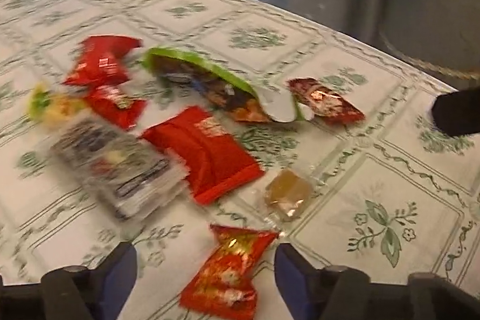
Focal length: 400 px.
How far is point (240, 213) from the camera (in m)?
0.208
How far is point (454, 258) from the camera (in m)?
0.182
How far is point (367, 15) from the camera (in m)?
1.166
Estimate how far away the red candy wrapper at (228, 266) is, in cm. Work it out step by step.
True size ≈ 4.1 cm
Edges: (214, 315), (239, 228)
Size in pixels = sqrt((239 - 214)^2 + (315 - 228)^2) = 91 px
Distance = focal length * true size / size in pixels = 400 * 4.1 / 91 = 18.0 cm
